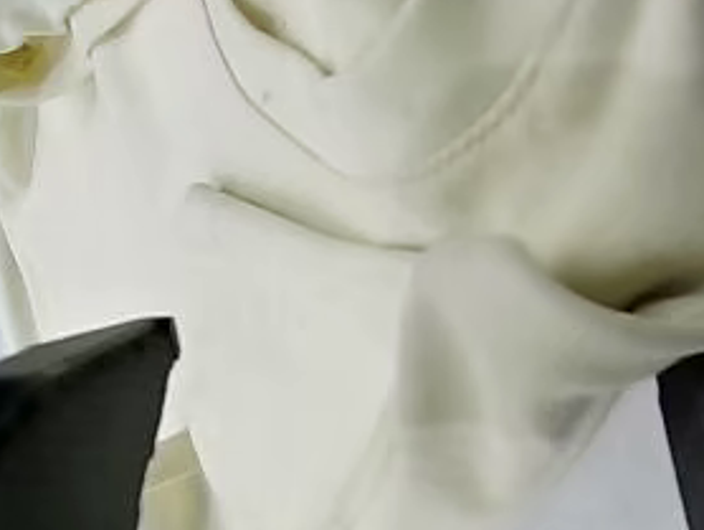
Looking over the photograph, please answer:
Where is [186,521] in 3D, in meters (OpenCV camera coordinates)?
(-0.043, 0.068, 0.208)

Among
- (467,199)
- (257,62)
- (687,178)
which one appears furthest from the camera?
(257,62)

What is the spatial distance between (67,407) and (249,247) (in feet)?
0.262

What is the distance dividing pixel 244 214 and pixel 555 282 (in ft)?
0.284

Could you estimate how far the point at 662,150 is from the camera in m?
0.070

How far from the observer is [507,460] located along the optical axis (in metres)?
0.091

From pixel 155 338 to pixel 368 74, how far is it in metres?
0.042

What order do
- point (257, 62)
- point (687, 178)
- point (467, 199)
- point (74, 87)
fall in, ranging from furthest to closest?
point (74, 87), point (257, 62), point (467, 199), point (687, 178)

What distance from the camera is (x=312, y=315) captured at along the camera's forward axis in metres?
0.140

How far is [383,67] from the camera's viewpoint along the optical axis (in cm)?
9.8

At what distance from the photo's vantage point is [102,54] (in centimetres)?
22.3

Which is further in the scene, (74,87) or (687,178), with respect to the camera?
(74,87)

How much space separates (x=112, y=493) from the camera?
0.085 m

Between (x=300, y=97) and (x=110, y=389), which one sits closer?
(x=110, y=389)

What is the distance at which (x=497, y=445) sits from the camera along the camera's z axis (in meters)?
0.092

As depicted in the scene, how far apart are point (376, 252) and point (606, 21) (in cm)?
5.2

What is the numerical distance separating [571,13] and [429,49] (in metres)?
0.020

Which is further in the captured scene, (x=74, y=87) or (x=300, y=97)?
(x=74, y=87)

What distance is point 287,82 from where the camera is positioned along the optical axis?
132 millimetres

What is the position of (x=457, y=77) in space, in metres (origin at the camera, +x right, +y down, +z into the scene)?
(0.013, -0.022, 0.091)

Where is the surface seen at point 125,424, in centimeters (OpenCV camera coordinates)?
(-2.5, 1.8, 8.9)

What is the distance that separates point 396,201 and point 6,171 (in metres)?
0.253

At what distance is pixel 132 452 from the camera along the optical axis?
0.296 ft
